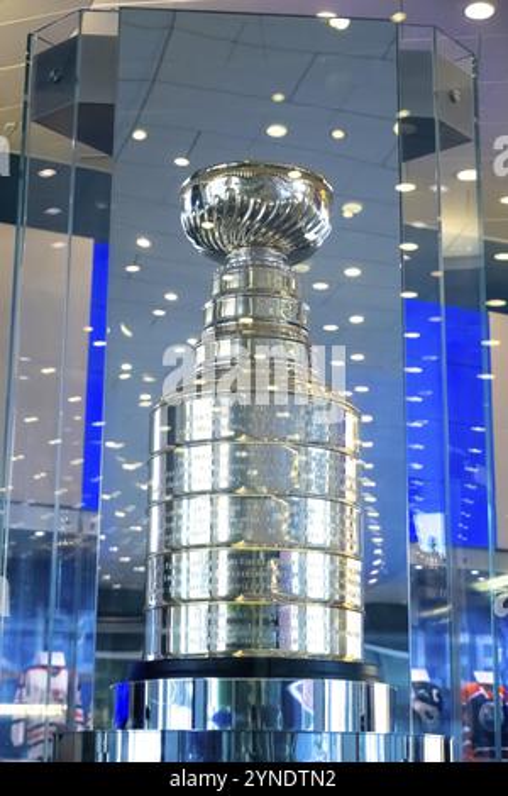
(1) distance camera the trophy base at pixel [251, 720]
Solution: Roughly 10.2 feet from the viewpoint.
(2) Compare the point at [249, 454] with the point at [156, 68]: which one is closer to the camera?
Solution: The point at [249, 454] is nearer the lens.
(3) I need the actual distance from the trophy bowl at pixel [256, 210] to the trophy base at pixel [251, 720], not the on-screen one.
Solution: I'd say 3.2 feet.
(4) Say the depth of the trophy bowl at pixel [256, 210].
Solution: I'd say 11.4 feet.
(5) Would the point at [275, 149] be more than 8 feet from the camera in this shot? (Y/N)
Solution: Y.
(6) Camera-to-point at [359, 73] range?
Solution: 12.7 feet, roughly.
